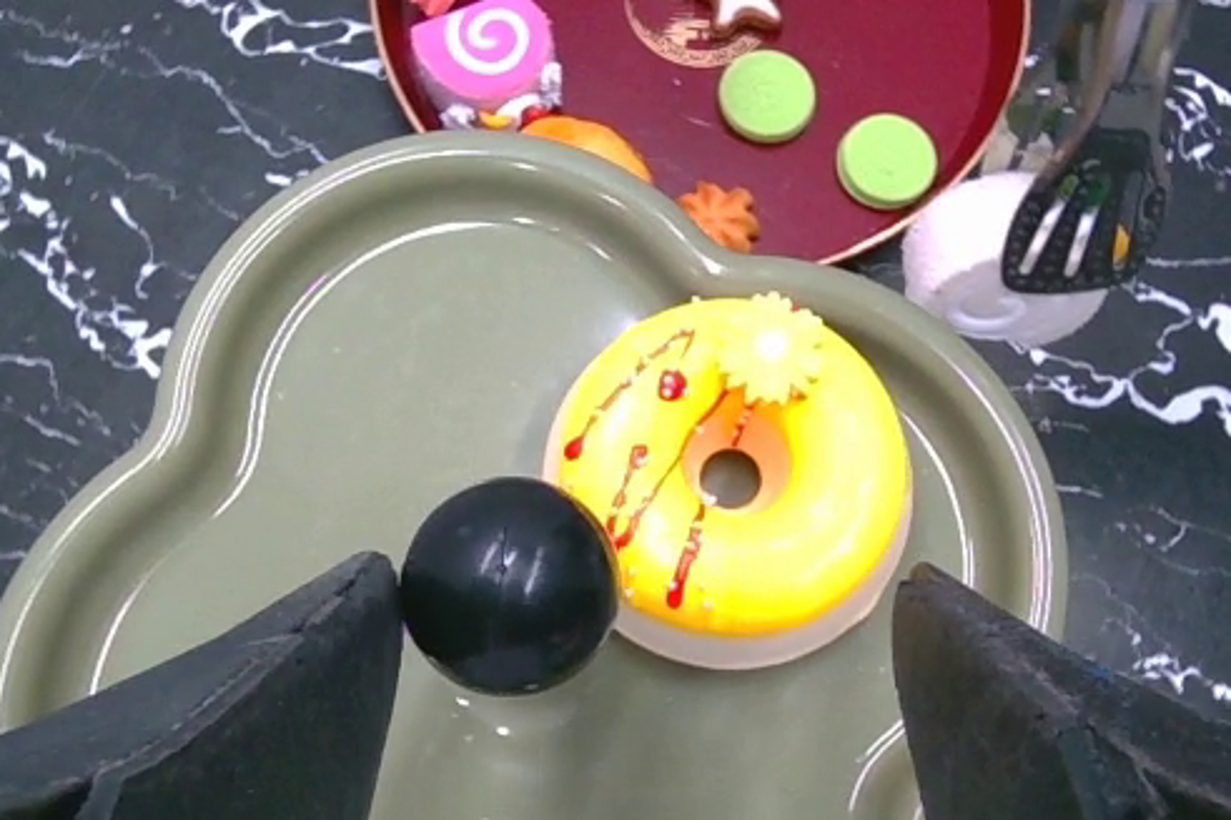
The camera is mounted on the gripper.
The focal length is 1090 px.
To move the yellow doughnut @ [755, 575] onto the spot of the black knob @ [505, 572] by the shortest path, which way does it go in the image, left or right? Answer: left
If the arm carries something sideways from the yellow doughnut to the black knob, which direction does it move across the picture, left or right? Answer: left
